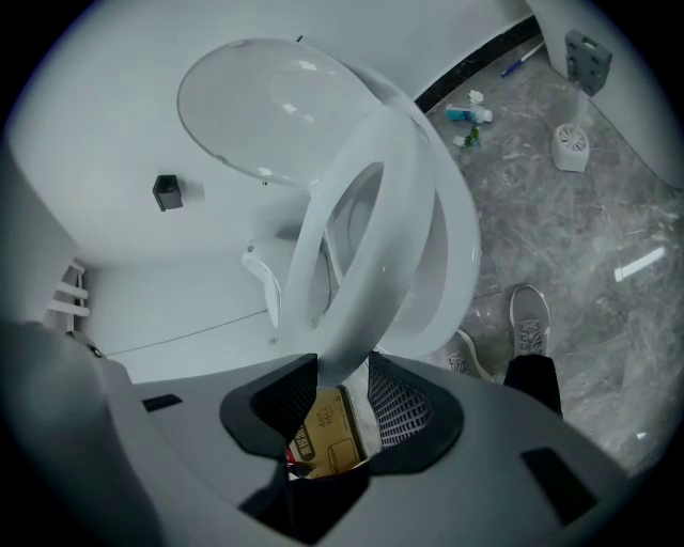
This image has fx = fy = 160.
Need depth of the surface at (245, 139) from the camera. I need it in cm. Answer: 28 centimetres.
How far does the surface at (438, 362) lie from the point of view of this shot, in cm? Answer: 53 centimetres.
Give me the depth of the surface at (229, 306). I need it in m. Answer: 1.38 metres.
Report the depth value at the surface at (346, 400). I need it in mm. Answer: 1036 millimetres.
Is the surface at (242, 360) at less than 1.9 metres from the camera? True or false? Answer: True.
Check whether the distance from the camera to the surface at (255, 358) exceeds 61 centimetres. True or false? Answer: True.
